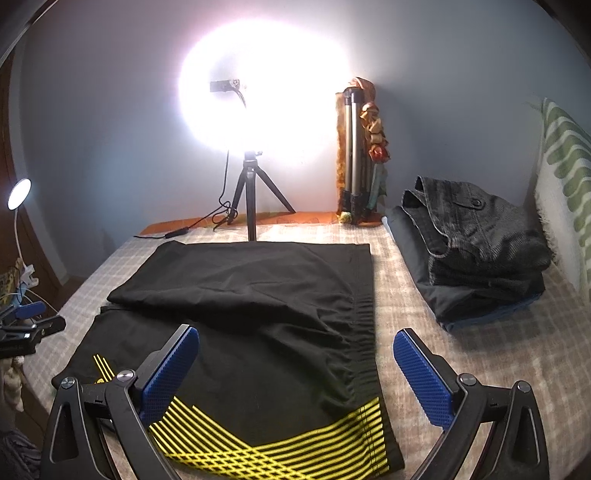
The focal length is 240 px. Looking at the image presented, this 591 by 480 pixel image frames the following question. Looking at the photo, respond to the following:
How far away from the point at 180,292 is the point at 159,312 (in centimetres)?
5.1

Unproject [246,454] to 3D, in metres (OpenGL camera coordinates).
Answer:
(-0.045, -0.193, -0.144)

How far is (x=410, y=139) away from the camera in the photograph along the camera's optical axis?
481mm

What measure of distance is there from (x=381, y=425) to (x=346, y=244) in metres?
0.316

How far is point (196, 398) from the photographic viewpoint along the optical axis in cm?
19.8

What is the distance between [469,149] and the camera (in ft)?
1.474

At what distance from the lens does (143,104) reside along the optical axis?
0.514 metres

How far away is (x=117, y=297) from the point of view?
341 millimetres

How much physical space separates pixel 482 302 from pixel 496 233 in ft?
0.359

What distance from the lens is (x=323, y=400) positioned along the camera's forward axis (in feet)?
0.625

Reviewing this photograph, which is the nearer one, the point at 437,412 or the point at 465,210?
the point at 437,412

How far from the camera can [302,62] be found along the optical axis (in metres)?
0.421

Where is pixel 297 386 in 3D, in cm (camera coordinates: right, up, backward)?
(0.2, -15.0, -21.0)

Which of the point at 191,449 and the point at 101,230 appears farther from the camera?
the point at 101,230

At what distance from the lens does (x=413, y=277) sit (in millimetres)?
295

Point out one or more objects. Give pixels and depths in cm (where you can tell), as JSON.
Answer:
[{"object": "folded tripod", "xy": [353, 153], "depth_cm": 45.2}, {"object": "green striped pillow", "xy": [572, 176]}, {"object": "small lamp", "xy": [18, 195]}]

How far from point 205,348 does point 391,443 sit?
0.769 feet

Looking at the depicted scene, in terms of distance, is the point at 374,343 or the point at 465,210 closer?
the point at 374,343
